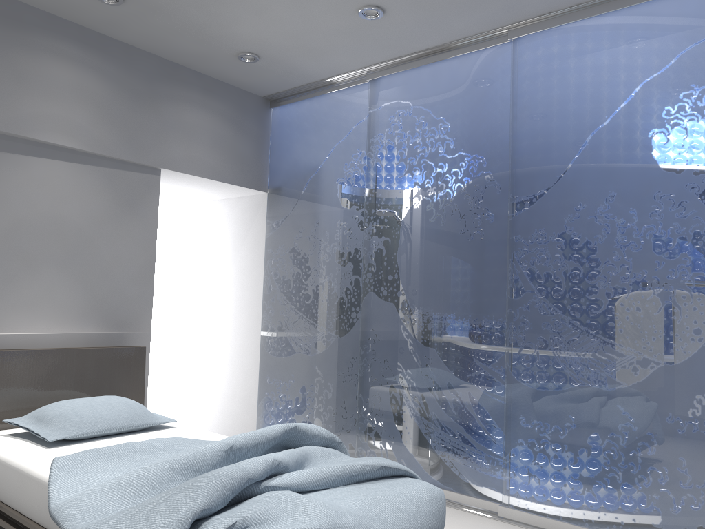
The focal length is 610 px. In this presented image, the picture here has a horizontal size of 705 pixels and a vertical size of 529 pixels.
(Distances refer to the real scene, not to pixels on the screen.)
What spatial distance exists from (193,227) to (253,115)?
1.29 meters

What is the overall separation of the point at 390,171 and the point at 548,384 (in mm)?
1677

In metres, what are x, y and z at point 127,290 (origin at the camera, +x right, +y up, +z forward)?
(-1.45, -0.17, 3.94)

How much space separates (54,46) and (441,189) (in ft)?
7.97

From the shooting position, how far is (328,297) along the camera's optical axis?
170 inches

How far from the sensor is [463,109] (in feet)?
12.1

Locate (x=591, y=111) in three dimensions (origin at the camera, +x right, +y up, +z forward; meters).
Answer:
(1.24, 0.79, 3.16)

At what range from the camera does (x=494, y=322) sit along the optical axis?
3.45 metres

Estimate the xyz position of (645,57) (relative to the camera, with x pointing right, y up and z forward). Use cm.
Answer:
(144, 102, 301)

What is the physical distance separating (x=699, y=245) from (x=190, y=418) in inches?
164

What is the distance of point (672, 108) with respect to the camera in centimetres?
291

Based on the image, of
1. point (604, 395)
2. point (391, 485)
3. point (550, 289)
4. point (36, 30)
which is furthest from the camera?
point (36, 30)

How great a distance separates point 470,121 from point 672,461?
82.6 inches

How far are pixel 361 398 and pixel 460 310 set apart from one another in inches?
37.2

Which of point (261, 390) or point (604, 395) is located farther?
point (261, 390)

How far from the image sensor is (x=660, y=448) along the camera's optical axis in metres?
2.83

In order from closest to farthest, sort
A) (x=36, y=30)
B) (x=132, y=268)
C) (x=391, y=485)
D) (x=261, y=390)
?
(x=391, y=485) → (x=36, y=30) → (x=132, y=268) → (x=261, y=390)

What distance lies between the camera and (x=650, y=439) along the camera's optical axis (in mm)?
2861

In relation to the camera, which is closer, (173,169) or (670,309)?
(670,309)

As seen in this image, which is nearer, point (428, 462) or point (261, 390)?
point (428, 462)

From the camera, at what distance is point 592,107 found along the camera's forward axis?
10.4ft

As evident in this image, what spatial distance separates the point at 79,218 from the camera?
12.2ft

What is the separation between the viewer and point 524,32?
11.3 feet
